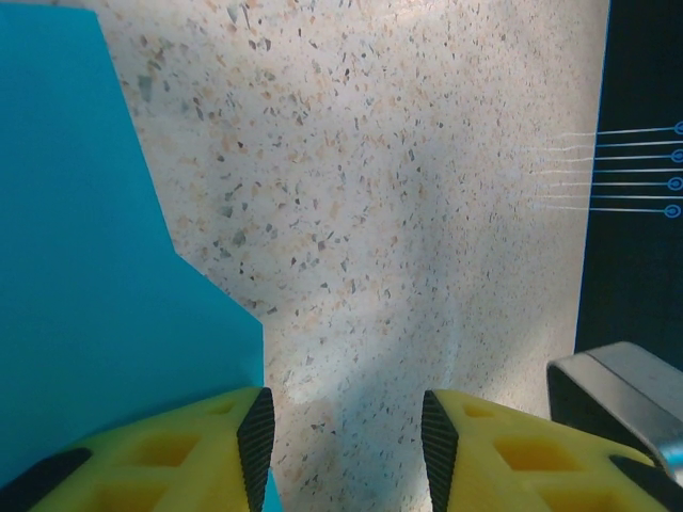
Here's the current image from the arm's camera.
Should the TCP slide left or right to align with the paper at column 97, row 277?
Should be left.

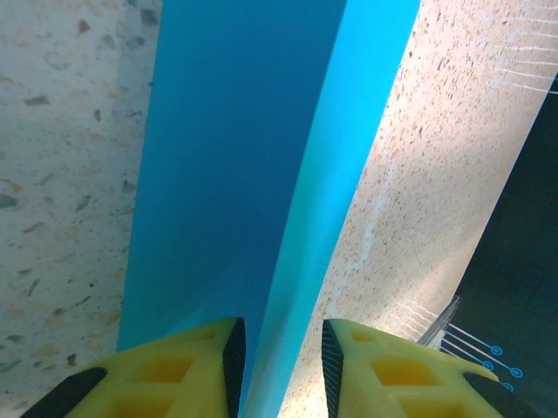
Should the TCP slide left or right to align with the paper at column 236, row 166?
Should be left.

